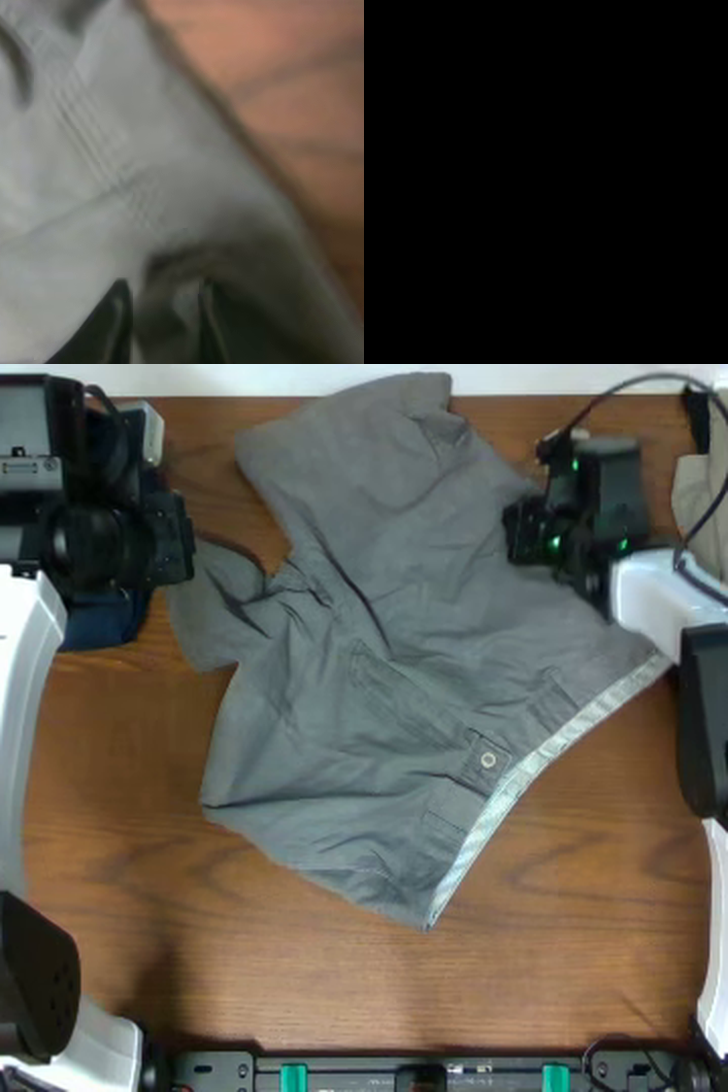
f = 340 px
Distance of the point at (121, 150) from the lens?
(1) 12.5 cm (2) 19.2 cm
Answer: 1
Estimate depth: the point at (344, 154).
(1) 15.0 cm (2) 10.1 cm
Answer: 2
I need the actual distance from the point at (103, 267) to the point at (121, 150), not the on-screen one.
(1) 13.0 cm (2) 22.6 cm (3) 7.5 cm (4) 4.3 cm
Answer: 4
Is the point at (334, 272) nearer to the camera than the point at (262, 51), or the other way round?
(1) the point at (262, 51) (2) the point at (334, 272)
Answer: 2
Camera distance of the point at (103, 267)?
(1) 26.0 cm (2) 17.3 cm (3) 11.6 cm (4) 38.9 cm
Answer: 3
